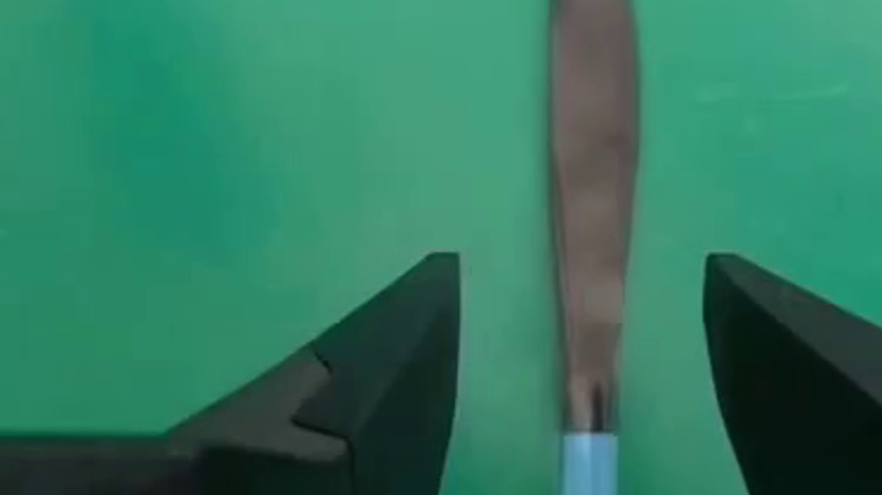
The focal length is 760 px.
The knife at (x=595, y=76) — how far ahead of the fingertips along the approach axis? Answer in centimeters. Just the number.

6.9

